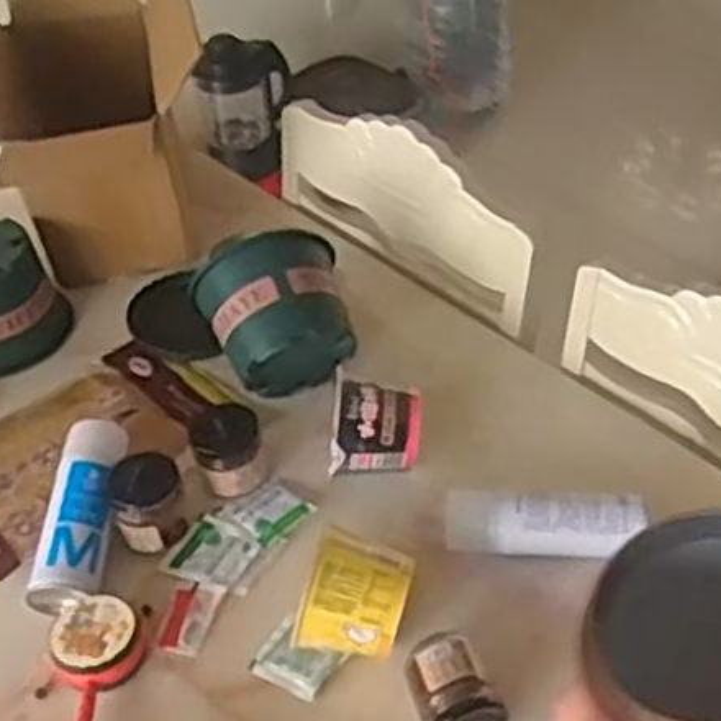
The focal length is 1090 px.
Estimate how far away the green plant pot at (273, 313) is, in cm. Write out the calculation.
Edges: (250, 234), (290, 396)
Physical size ~ 15.8 cm
Apparent size = sqrt((290 - 250)**2 + (396 - 234)**2) = 167 px
Depth = focal length * physical size / apparent size = 1090 * 15.8 / 167 = 103.1 cm
